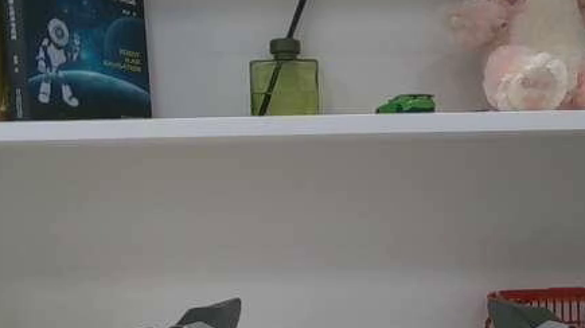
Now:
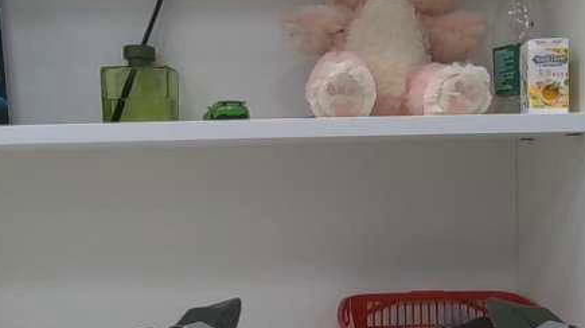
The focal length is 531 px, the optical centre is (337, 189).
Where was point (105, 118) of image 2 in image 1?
[253, 112]
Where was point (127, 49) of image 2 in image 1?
[273, 42]
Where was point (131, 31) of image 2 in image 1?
[274, 26]
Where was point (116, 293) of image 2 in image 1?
[253, 289]
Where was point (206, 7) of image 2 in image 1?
[348, 1]
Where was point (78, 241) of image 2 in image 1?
[216, 236]
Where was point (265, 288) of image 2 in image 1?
[403, 284]
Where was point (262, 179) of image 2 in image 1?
[403, 175]
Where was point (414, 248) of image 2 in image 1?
[554, 244]
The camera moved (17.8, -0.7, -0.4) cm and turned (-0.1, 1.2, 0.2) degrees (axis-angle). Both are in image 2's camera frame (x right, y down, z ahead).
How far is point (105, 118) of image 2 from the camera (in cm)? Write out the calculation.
Same point in image 1: (253, 112)
Lens distortion: small
With the camera's turn undone = (253, 112) rotated by (0.1, -1.2, -0.2) degrees = (241, 111)
Parallax in x = 241 - 105 = 136 px
Pixels from centre = 241 - 337 = -96 px
Depth = (focal length * move right - pixels from centre * move ahead) / parallax = (531 * 17.8 - (-96) * (-0.4)) / 136 = (9451.8 - 38.4) / 136 = 9413.4 / 136 = 69.2 cm
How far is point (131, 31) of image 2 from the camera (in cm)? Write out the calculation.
Same point in image 1: (274, 26)
Lens distortion: small
With the camera's turn undone = (274, 26) rotated by (0.1, -1.2, -0.2) degrees = (262, 25)
Parallax in x = 262 - 131 = 131 px
Pixels from centre = 262 - 337 = -75 px
Depth = (focal length * move right - pixels from centre * move ahead) / parallax = (531 * 17.8 - (-75) * (-0.4)) / 131 = (9451.8 - 30) / 131 = 9421.8 / 131 = 71.9 cm
